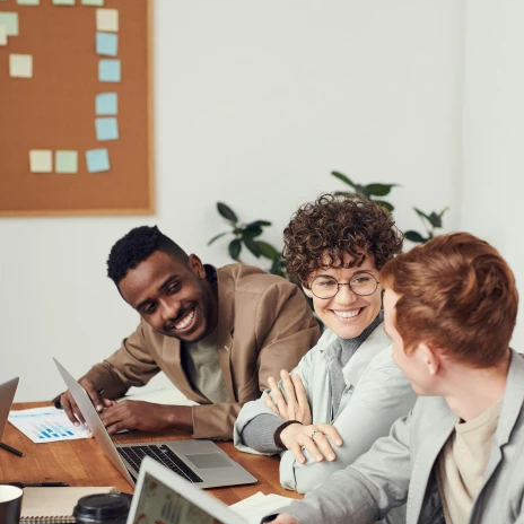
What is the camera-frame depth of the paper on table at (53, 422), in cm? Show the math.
Opposite edges: (8, 417), (89, 436)
True size across the line of sight ≈ 21.1 cm
Size in pixels = √((89 - 8)² + (436 - 417)²) = 83 px
Focal length ≈ 980 px
Depth = focal length × true size / size in pixels = 980 × 21.1 / 83 = 249.1 cm
